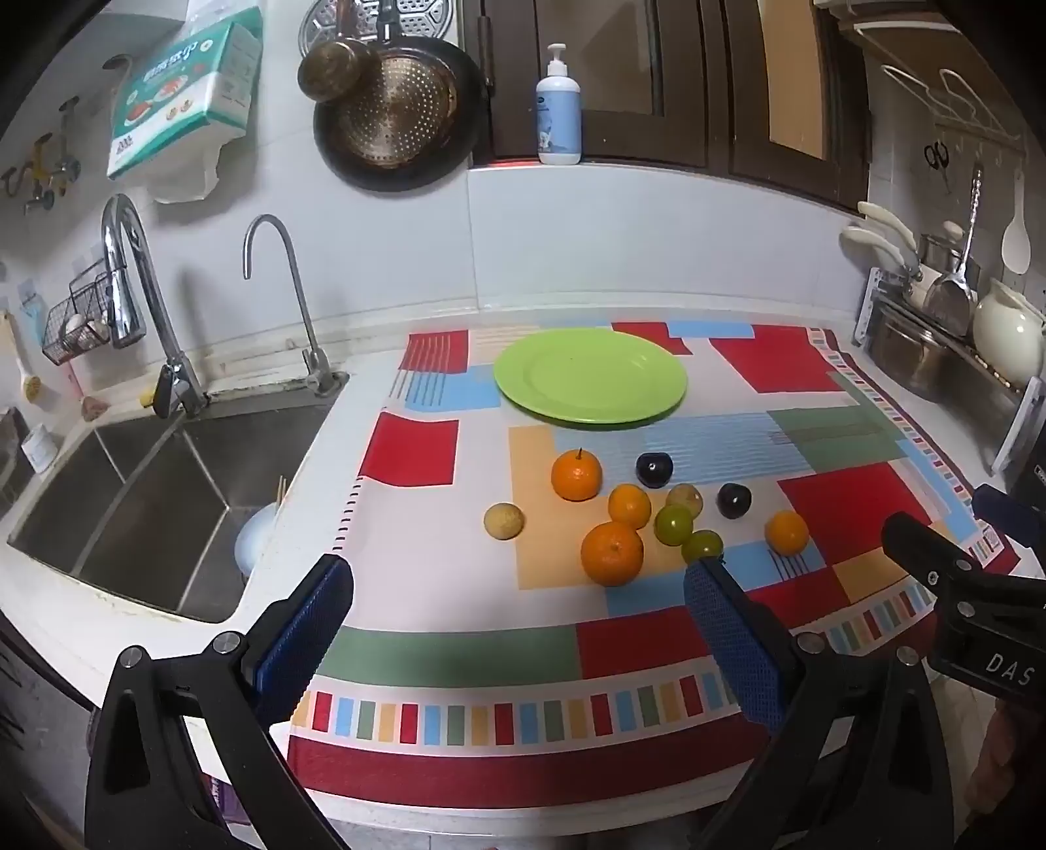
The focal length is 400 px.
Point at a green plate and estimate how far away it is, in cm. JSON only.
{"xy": [590, 376], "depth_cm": 45.8}
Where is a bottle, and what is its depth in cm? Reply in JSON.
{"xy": [550, 122], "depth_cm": 39.6}
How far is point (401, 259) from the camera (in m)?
0.500
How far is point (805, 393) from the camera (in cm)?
42.6
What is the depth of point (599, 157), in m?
0.474
